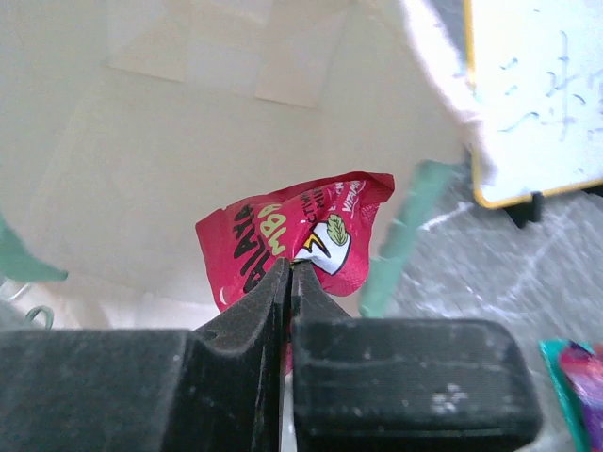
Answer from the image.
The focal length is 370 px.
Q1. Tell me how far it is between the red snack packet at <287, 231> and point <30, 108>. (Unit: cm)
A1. Approximately 26.1 cm.

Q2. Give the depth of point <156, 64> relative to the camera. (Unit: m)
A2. Estimated at 0.338 m.

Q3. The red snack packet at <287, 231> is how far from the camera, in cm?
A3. About 15.1 cm from the camera.

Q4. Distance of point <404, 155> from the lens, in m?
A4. I'd estimate 0.385 m.

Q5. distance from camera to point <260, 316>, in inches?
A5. It's roughly 3.4 in from the lens.

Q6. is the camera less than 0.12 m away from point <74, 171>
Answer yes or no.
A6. no

